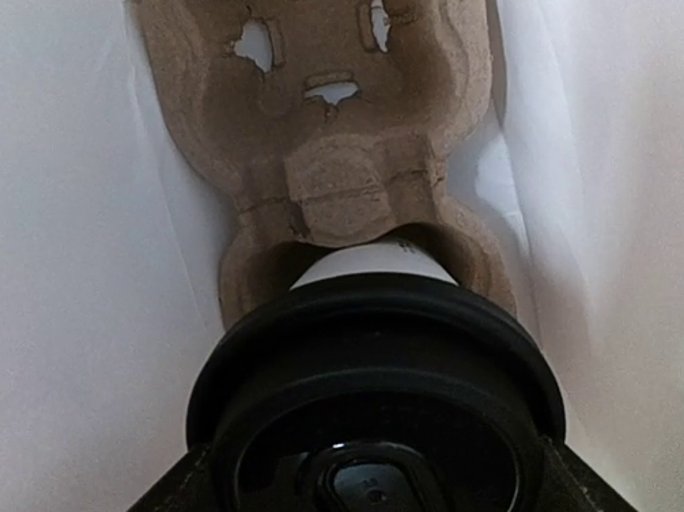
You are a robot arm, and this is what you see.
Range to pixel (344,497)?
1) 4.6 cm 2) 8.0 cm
2)
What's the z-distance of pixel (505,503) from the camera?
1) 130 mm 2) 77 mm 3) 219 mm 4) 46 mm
2)
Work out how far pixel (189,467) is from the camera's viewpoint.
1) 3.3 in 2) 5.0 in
1)
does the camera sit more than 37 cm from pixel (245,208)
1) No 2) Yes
1)
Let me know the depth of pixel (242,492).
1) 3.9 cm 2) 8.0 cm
2)
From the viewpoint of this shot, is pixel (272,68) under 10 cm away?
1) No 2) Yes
1)
